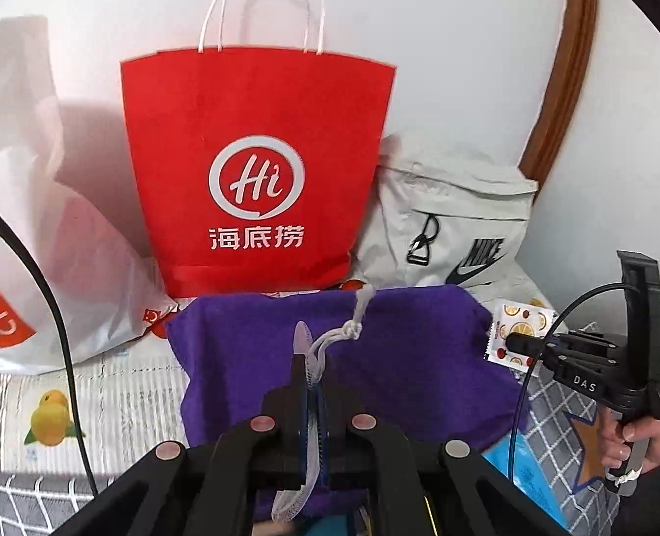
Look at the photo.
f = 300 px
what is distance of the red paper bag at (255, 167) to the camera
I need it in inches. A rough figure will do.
Roughly 10 in.
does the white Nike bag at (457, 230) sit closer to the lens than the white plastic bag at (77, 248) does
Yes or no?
No.
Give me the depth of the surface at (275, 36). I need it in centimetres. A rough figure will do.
Roughly 27 cm.
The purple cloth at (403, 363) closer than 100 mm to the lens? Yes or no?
No.
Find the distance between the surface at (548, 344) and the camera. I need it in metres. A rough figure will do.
Roughly 0.21 m.
